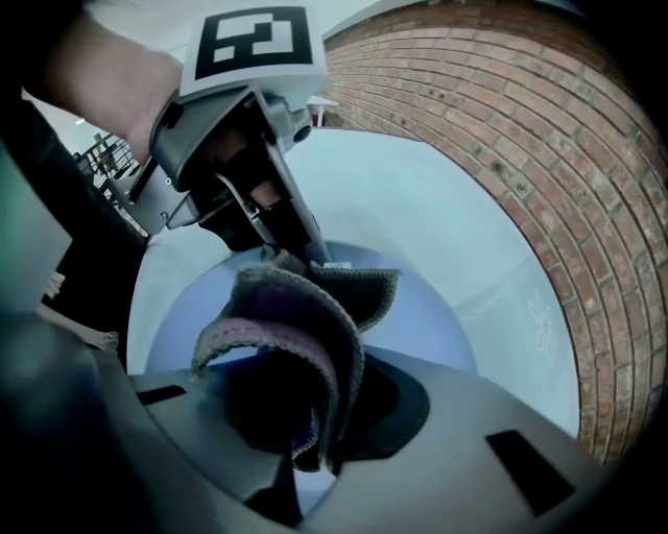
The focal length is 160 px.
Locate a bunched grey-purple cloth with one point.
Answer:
(304,323)

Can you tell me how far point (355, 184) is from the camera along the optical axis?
0.792 feet

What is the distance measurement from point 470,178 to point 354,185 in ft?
1.454

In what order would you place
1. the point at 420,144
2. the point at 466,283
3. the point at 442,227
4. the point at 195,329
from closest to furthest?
the point at 195,329 → the point at 466,283 → the point at 442,227 → the point at 420,144

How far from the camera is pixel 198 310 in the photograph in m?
0.091

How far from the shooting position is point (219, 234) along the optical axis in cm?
12.3

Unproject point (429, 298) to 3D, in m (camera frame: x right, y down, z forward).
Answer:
(0.078, 0.028, 0.115)

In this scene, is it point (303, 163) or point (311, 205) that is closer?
point (311, 205)

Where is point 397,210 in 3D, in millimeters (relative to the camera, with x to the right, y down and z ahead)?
(96, -81, 219)

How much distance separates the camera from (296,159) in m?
0.271

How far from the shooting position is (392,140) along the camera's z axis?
420 mm

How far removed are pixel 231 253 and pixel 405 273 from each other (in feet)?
0.542

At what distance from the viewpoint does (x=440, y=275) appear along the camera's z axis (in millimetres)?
168

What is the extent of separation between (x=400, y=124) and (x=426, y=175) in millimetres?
560

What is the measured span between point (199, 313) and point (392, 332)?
0.150m

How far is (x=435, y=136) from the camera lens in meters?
0.448

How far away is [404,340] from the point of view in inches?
4.57

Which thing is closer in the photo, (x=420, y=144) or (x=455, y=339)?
(x=455, y=339)
